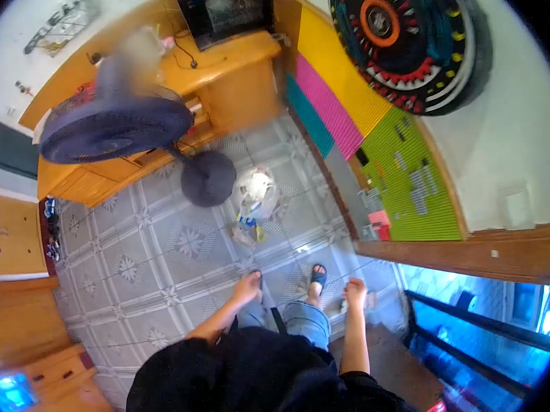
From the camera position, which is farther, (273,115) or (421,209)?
(273,115)

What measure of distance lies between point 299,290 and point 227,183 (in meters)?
0.810

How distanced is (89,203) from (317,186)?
1.775 metres

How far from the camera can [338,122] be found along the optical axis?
802 mm

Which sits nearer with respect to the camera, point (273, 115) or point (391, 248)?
point (391, 248)

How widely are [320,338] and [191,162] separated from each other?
1.277 metres

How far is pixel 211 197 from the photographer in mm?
1304

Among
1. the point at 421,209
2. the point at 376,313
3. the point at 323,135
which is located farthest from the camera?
the point at 376,313

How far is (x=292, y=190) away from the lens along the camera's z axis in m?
1.336

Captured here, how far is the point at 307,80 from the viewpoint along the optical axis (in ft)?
2.797

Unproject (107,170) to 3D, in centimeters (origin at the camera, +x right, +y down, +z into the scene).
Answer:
(-122.6, -27.3, 118.5)

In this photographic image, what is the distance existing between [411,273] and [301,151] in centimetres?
121.1

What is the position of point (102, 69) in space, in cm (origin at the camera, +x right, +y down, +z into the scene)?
(-47.6, -39.8, 34.8)

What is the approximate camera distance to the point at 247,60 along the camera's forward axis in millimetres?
816

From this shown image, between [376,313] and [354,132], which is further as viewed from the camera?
[376,313]

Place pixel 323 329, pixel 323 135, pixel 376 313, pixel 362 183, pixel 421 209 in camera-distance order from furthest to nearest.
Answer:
pixel 376 313
pixel 323 135
pixel 362 183
pixel 323 329
pixel 421 209

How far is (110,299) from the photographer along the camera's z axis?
118.5cm

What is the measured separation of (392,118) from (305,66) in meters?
0.517

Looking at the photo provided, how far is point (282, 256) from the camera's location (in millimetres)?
1295

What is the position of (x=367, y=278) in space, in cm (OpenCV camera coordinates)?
(62.1, 47.1, 125.0)

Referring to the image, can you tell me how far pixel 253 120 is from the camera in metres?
1.287

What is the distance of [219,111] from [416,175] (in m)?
1.088

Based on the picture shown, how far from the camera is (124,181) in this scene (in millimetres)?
1304
